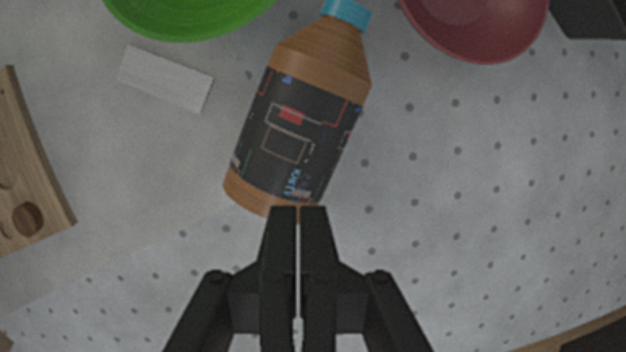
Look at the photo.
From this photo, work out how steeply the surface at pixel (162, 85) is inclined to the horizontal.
0°

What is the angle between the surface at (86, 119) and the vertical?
90°

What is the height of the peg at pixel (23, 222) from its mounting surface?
0.013m

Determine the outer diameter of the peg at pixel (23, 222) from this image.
0.030m

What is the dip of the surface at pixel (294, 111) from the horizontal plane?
13°

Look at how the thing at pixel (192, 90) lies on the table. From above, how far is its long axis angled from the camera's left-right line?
25°

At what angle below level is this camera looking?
73°

